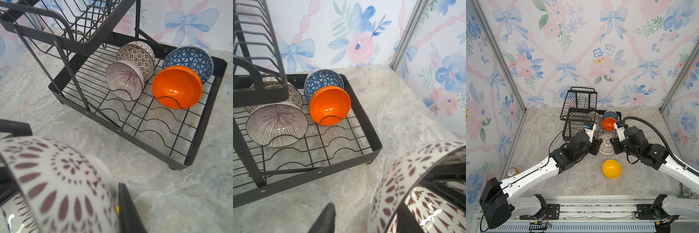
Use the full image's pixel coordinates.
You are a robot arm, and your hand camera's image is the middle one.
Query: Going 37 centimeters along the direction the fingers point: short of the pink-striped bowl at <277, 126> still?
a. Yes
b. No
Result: b. No
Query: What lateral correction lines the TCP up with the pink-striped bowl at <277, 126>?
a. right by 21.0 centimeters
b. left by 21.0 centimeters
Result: b. left by 21.0 centimeters
